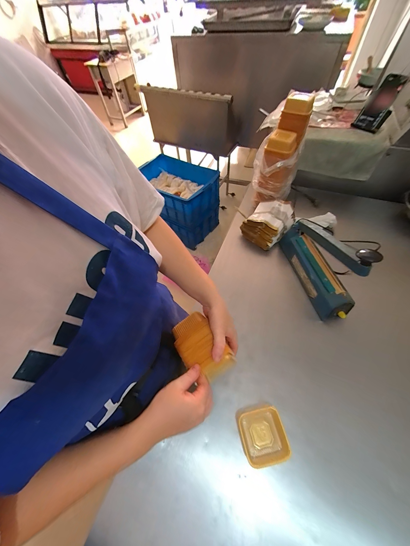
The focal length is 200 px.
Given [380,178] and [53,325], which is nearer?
[53,325]

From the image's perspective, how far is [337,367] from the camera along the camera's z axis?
0.56 metres

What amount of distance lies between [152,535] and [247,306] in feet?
1.76

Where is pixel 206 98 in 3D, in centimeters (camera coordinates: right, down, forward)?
(1.1, -125.7, 145.8)

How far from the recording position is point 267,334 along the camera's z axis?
621 mm

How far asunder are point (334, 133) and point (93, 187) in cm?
98.6

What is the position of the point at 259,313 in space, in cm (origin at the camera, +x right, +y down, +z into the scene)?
(17.5, 13.2, 65.4)

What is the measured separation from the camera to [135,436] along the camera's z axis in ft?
0.95

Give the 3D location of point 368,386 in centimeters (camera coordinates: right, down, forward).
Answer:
(42.5, 29.8, 52.9)

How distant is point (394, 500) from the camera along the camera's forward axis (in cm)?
40.4

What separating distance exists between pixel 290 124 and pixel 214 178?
878 millimetres

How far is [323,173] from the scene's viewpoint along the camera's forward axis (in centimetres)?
90.3

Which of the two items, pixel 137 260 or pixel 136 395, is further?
pixel 136 395

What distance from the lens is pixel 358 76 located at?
1622 mm

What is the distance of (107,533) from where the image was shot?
1.235 feet

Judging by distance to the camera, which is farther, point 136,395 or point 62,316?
point 136,395

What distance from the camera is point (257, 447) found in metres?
0.43

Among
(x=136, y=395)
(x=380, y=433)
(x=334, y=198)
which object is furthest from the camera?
(x=334, y=198)

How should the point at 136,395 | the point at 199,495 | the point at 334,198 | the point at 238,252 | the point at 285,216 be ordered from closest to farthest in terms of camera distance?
1. the point at 136,395
2. the point at 199,495
3. the point at 285,216
4. the point at 238,252
5. the point at 334,198

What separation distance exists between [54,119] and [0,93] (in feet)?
0.11

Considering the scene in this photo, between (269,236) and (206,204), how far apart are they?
1009mm

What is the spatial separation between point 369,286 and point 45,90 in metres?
0.83

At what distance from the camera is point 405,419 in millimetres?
477
